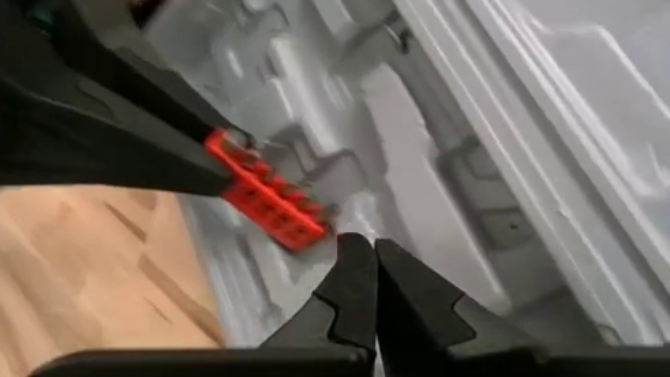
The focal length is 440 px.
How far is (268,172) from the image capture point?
148mm

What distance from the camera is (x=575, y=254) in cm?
10.3

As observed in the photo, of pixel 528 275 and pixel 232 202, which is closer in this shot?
pixel 528 275

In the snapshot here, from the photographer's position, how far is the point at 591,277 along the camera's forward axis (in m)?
0.10

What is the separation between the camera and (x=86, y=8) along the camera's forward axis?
0.455 feet

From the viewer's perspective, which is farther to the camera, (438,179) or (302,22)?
(302,22)

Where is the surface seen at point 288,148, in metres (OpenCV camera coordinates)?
(-0.018, -0.015, 0.169)

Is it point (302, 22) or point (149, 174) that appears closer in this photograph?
point (149, 174)

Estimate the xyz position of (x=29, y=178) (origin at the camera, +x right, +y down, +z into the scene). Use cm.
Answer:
(-9.9, -0.3, 14.2)

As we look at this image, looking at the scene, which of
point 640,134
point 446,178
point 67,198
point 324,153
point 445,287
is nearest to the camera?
point 445,287

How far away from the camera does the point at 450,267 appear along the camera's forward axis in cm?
12.7

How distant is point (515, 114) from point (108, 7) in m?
0.13

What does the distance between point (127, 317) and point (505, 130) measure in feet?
0.72

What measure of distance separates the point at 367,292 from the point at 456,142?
0.07 m

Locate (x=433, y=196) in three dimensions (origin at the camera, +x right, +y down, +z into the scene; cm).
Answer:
(2.9, 0.2, 13.1)

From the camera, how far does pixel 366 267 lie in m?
0.09

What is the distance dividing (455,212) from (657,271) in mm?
49

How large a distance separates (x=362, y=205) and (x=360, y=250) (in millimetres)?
55

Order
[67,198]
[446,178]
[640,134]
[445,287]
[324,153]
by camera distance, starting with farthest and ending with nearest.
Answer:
[67,198], [324,153], [446,178], [640,134], [445,287]

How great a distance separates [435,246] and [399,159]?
1.15 inches

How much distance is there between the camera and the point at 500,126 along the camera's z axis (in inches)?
4.59

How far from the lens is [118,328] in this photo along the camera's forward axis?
24.5 centimetres

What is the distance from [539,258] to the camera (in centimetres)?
11.5
